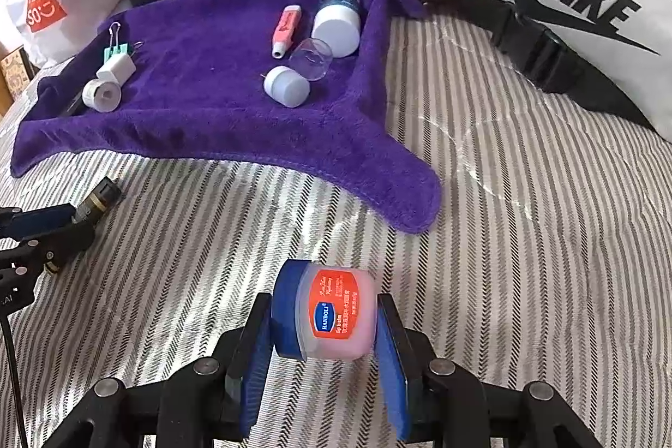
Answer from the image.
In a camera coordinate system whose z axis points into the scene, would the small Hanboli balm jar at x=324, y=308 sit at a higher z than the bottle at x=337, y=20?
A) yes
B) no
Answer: B
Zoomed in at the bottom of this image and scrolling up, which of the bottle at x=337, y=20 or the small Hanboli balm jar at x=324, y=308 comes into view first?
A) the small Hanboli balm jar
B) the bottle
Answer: A
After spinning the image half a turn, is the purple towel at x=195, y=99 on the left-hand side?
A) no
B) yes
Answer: A
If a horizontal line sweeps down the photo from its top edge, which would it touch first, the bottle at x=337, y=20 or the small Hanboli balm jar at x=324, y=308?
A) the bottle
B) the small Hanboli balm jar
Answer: A
